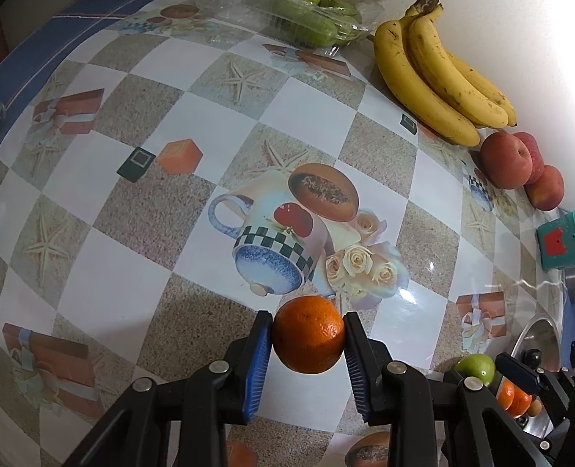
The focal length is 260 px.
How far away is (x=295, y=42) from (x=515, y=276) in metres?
0.368

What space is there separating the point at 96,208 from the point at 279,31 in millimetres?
254

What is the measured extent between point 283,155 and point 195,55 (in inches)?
5.32

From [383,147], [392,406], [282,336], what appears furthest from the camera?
[383,147]

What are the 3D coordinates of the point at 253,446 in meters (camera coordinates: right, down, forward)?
(-0.024, 0.131, 0.120)

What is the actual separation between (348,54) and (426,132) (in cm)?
12.8

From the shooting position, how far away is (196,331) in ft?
0.444

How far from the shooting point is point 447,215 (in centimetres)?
20.3

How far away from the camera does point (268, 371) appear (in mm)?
138

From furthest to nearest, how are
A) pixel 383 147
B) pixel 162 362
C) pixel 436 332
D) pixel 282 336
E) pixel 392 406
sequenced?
pixel 383 147 > pixel 436 332 > pixel 162 362 > pixel 282 336 > pixel 392 406

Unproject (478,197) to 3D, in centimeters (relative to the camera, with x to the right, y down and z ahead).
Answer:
(20.7, -4.3, 22.7)

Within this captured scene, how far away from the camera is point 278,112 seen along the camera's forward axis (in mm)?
189

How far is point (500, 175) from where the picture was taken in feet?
0.744

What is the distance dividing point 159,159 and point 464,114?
29.4 cm

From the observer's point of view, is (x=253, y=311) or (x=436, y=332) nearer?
(x=253, y=311)

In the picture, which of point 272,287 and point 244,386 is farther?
point 272,287

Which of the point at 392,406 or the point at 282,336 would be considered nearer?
the point at 392,406

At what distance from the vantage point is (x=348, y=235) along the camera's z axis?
0.575 ft

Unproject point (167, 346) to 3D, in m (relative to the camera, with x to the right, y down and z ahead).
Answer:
(-0.070, 0.063, 0.128)

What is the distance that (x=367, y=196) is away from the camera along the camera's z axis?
0.614 feet

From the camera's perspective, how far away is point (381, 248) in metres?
0.179

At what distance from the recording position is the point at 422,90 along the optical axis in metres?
0.209

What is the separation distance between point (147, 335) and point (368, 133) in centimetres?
22.2
